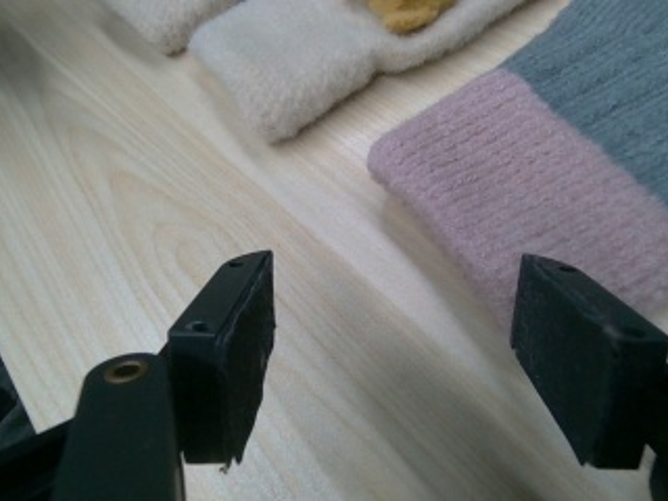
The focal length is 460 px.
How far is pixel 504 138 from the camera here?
0.416 ft

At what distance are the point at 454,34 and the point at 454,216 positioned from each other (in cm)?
8.3

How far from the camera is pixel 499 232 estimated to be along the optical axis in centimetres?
11.5

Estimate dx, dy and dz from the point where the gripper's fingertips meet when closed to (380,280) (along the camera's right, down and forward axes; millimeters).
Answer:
(1, 3, 25)

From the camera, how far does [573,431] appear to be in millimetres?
73

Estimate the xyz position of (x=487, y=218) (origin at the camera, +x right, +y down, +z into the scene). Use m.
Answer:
(0.040, -0.008, 0.117)

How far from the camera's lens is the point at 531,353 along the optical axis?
0.285 ft

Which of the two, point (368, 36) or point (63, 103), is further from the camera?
point (63, 103)

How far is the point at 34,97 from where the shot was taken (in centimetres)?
22.8

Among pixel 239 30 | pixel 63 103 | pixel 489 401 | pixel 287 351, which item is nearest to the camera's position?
pixel 489 401

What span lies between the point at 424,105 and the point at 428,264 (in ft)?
0.205

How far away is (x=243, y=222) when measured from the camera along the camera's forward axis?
0.527ft

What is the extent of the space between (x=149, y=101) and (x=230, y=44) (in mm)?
49

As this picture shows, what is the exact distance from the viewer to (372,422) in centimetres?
12.1

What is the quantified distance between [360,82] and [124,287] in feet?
0.367

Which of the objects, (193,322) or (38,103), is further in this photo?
(38,103)

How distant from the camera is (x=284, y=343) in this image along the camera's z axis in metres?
0.137

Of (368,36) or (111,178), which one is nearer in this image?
(368,36)

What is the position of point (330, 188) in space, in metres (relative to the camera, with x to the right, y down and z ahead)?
(-0.001, -0.021, 0.157)

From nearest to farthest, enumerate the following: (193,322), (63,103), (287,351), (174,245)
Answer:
(193,322) < (287,351) < (174,245) < (63,103)

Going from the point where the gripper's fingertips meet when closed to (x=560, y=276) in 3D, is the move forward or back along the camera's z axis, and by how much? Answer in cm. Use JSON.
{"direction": "back", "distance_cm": 3.2}

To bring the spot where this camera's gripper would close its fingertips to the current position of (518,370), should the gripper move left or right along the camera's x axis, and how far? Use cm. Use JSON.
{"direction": "right", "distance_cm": 3.5}

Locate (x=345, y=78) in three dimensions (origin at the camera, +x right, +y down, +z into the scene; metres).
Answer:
(0.004, -0.062, 0.163)

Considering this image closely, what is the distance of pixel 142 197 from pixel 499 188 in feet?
0.434

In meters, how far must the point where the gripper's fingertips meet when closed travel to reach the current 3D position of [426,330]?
0.026

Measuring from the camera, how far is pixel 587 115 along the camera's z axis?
0.126 meters

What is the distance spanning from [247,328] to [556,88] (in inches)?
4.55
